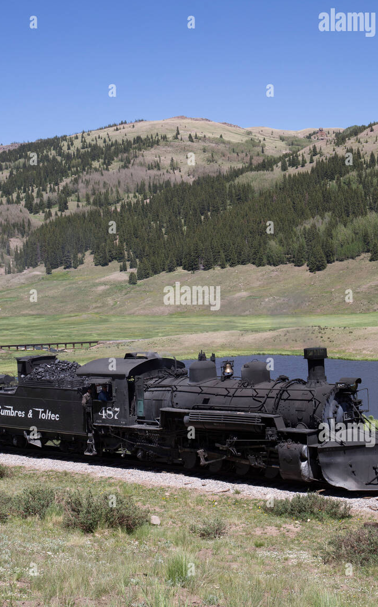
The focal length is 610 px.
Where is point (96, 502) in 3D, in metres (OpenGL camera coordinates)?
(-2.38, -5.12, -15.52)

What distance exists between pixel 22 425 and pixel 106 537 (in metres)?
12.5

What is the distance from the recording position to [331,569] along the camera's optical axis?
1199 centimetres

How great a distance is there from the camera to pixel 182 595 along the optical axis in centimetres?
955

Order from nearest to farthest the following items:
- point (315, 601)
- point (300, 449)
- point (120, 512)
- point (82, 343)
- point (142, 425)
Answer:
point (315, 601)
point (120, 512)
point (300, 449)
point (142, 425)
point (82, 343)

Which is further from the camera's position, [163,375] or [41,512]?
[163,375]

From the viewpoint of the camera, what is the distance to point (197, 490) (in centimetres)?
1938

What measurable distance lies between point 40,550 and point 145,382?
11.3 metres

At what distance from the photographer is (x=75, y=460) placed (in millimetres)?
24287

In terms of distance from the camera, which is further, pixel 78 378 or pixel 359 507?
pixel 78 378

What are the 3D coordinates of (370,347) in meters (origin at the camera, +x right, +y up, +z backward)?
(18.08, -4.41, -60.53)

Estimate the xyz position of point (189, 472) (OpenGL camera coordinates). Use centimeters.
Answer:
(0, -603, -2158)

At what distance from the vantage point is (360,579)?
446 inches

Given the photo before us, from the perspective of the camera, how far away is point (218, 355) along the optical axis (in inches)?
2444

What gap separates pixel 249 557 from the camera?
42.0 ft

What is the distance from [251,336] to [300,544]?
58.1m

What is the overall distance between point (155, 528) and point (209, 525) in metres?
1.40

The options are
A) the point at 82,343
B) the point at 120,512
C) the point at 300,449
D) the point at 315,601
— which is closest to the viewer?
the point at 315,601

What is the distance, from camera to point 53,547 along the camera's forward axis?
12.3m

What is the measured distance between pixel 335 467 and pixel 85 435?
10050 mm

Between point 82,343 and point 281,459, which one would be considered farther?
point 82,343

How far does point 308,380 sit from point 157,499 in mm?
6197

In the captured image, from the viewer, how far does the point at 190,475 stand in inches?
838
